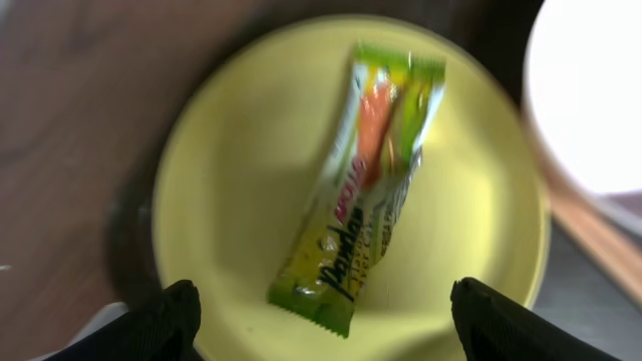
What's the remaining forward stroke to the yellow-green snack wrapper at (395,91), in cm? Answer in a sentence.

Counting only the direction the gripper points, the yellow-green snack wrapper is ahead of the jaw tips by 9.3 cm.

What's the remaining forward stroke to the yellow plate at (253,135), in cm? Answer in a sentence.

Counting only the direction the gripper points, the yellow plate is ahead of the jaw tips by 10.8 cm.

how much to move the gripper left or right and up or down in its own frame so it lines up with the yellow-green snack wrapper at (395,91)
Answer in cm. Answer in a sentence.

The alignment correction needed for the yellow-green snack wrapper at (395,91) in the end effector's frame is 3.6 cm to the right and 4.1 cm up.

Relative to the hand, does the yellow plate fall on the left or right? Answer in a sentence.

The yellow plate lies to the gripper's left.

